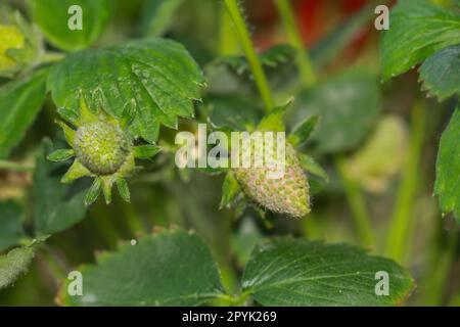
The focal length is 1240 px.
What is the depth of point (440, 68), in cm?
30.9
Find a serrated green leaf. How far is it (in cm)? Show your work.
Pixel: (320, 275)
Edges: (244, 271), (412, 281)
Size in the image = sqrt((412 - 244)^2 + (281 - 271)^2) = 168 px
Actual size: about 4.3 cm
Depth = focal length * actual size / size in the image = 1240 * 4.3 / 168 = 31.7 cm
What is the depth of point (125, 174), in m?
0.307
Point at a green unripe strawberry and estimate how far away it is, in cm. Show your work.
Pixel: (100, 150)
Edges: (64, 108), (129, 200)
Size in the image = sqrt((129 - 64)^2 + (200 - 108)^2) = 113 px
Actual size: about 2.8 cm
Depth = focal length * actual size / size in the image = 1240 * 2.8 / 113 = 30.7 cm
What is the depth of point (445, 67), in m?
0.309
